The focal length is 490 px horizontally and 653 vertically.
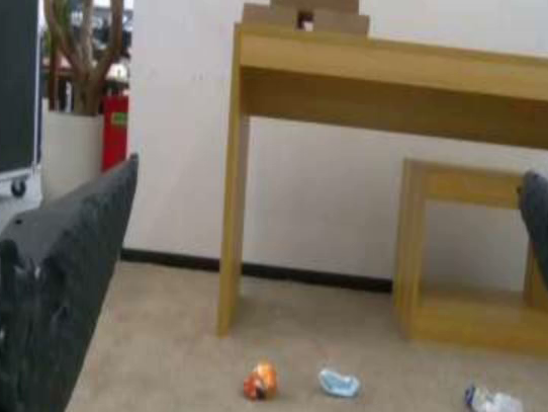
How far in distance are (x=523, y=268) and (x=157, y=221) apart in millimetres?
1614

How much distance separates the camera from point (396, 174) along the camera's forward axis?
6.976 ft

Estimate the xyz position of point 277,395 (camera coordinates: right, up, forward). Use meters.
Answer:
(0.011, -0.372, 1.300)

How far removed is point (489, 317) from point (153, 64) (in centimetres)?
154.8

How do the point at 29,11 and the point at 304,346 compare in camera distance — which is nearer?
the point at 304,346

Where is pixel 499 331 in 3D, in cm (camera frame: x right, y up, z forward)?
(79.2, -32.8, 168.6)

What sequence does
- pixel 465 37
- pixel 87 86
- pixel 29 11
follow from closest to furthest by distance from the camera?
1. pixel 465 37
2. pixel 87 86
3. pixel 29 11

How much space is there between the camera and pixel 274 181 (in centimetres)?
215.3

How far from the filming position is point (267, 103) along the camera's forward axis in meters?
1.815

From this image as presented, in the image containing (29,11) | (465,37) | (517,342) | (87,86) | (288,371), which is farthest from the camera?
(29,11)

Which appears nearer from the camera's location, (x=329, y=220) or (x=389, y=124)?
(x=389, y=124)

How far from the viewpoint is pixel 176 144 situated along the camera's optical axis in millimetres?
2138

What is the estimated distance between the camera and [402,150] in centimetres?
211.7

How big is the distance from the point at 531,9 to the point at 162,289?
1761 mm

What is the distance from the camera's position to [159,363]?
55.07 inches

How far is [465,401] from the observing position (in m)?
1.346

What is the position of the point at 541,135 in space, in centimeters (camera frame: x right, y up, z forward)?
(100.1, 20.0, 177.9)

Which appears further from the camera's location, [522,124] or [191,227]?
[191,227]

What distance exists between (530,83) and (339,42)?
599 mm

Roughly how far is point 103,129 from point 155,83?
35.2 cm

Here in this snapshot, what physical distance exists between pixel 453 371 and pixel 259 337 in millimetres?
621

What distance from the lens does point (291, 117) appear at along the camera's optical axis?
182.7 centimetres

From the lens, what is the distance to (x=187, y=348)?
1490 mm
